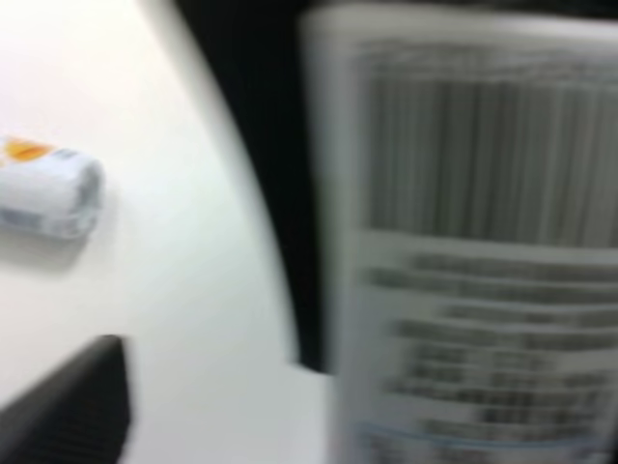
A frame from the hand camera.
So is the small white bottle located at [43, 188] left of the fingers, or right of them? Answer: left
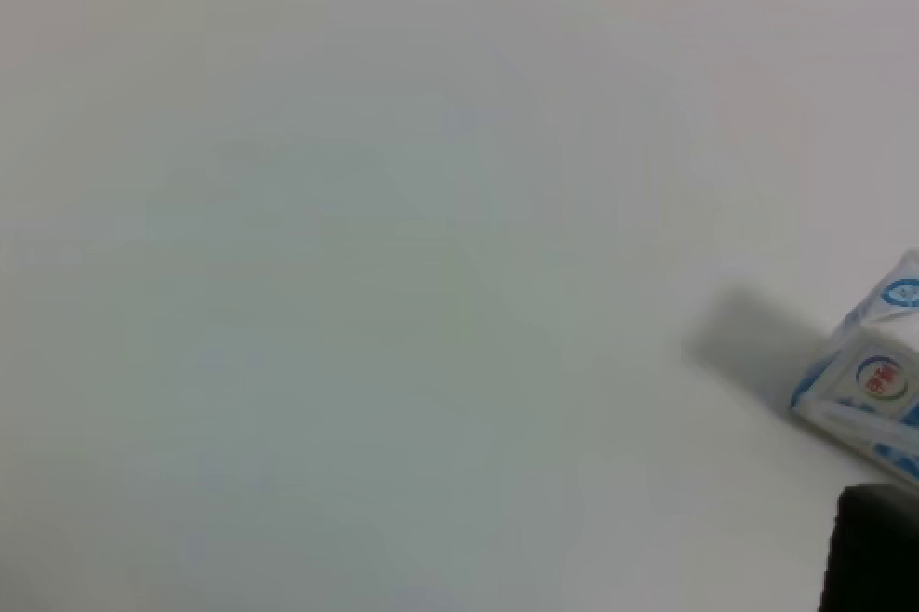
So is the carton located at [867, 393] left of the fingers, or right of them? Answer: right
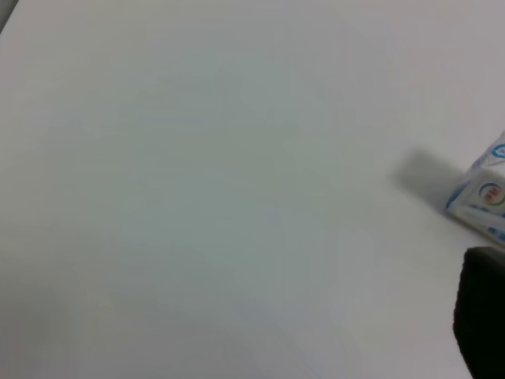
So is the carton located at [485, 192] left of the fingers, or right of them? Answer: right
